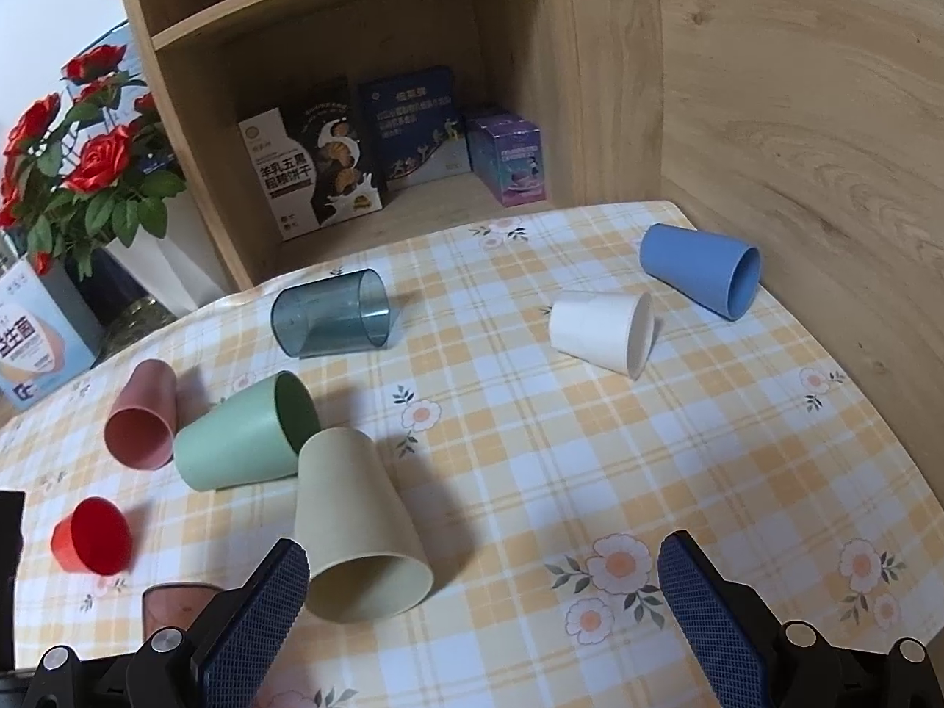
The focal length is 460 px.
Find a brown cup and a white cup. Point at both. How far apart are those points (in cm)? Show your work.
Brown cup: at (141, 426), depth ~ 35.2 cm
White cup: at (606, 330), depth ~ 30.3 cm
Offset in the image plane ~ 42.1 cm
Depth offset = 35.2 - 30.3 = 4.9 cm
Straight-line distance = sqrt(offset in the image plane**2 + depth offset**2) = sqrt(42.1**2 + 4.9**2) = 42.4 cm
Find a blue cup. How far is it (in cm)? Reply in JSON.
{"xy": [712, 270], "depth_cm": 33.2}
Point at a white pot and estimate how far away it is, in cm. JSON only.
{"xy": [182, 273], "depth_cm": 45.3}
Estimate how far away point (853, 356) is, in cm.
29.7
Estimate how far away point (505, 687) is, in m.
0.21
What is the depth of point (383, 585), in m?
0.25
